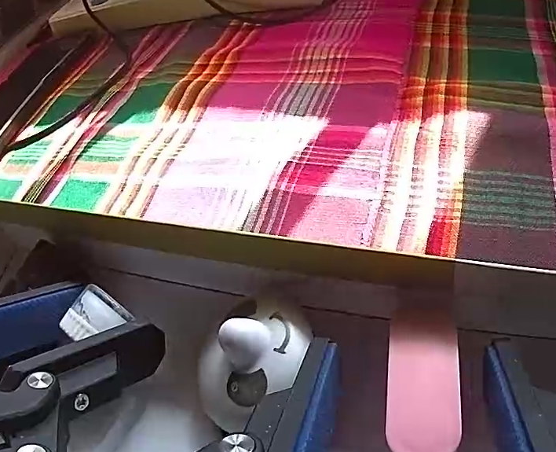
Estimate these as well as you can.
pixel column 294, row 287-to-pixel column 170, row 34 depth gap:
18.6 cm
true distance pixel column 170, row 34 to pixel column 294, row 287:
25.9 cm
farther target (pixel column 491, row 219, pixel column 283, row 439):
pixel column 491, row 219
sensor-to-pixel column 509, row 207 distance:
16.3 cm
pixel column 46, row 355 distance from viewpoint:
11.7 cm
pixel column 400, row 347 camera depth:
11.6 cm
